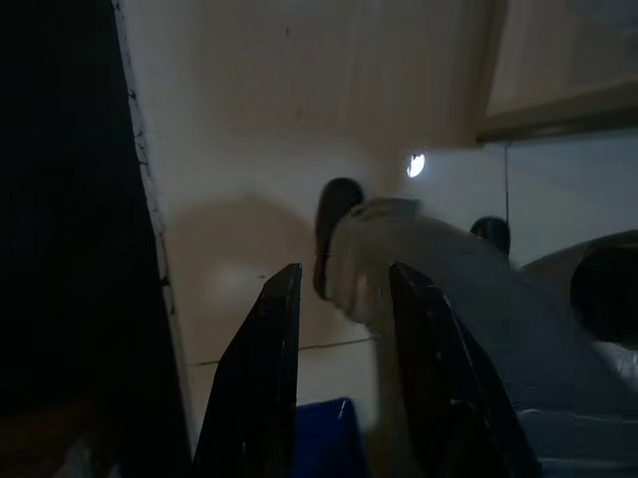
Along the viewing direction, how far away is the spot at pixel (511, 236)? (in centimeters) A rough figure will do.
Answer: 67 cm
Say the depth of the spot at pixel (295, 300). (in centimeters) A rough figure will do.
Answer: 9 cm
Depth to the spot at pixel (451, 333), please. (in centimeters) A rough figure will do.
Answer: 8 cm
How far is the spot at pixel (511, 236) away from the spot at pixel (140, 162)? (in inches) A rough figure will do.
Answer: 23 in
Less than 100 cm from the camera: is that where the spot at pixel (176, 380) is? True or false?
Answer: true
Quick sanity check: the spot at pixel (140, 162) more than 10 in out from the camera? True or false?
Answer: true
